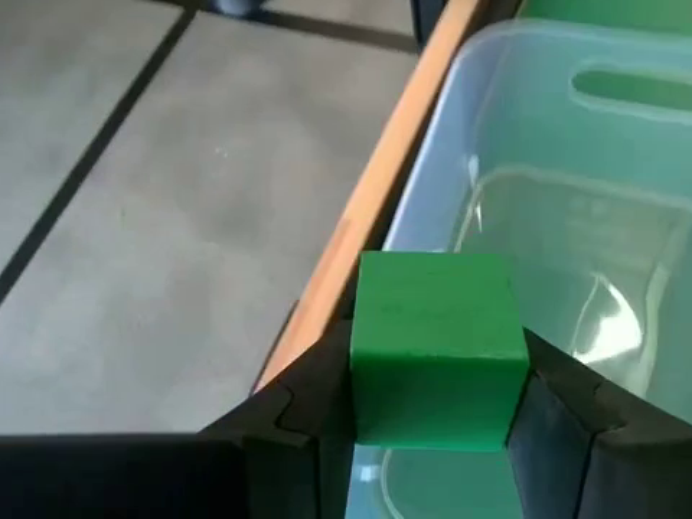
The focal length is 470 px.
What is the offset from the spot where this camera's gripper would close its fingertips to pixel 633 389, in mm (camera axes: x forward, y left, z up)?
(58, -89, -29)

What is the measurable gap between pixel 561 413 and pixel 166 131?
1.552 meters

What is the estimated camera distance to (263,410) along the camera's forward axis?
0.065m

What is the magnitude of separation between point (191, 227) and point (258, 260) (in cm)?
23.1

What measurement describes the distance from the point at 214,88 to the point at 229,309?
2.355 feet

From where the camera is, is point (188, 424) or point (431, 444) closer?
point (431, 444)

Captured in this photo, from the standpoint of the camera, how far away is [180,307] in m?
1.222

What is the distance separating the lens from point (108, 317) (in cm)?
126.3

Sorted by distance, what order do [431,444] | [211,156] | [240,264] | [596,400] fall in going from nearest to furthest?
[596,400], [431,444], [240,264], [211,156]

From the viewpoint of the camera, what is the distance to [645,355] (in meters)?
0.169

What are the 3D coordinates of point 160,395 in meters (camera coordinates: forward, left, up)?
(1.150, 0.441, -0.327)

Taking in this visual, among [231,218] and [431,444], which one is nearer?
[431,444]

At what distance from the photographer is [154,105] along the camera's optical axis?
1501mm

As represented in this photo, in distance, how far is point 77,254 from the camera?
1363mm

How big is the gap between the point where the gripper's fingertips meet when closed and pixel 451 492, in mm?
95

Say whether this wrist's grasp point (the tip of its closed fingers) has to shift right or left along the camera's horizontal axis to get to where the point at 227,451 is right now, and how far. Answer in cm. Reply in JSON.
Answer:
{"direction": "left", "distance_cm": 2.8}

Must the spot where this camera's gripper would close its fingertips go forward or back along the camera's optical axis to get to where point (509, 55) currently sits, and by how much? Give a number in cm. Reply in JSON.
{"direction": "forward", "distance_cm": 6.1}

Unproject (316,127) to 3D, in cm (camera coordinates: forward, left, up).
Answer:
(133.4, 8.1, 37.2)

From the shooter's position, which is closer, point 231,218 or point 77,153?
point 231,218

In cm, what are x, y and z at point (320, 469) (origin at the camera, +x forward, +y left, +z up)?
(6.4, 0.3, -2.9)

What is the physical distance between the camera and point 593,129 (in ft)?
0.628

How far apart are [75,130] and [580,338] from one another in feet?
5.601

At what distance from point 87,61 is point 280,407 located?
1.929 metres

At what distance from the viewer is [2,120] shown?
1.629m

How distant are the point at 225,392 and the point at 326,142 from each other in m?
0.706

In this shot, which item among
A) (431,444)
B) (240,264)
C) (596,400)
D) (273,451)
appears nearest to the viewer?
(273,451)

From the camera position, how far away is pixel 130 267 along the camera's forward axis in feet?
4.271
